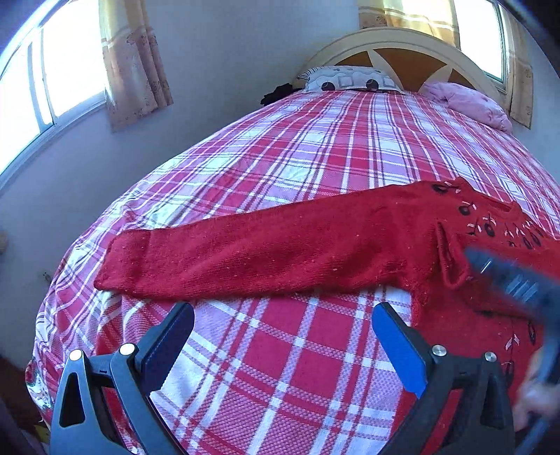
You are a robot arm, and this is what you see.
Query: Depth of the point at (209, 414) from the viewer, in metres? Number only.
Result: 0.113
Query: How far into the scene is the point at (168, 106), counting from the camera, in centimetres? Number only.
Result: 109.3
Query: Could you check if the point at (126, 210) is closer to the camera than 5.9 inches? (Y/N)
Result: N.
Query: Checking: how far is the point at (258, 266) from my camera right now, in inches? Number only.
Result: 7.9
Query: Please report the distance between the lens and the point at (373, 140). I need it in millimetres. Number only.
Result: 405
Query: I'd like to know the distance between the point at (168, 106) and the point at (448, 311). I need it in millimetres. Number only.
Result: 1636
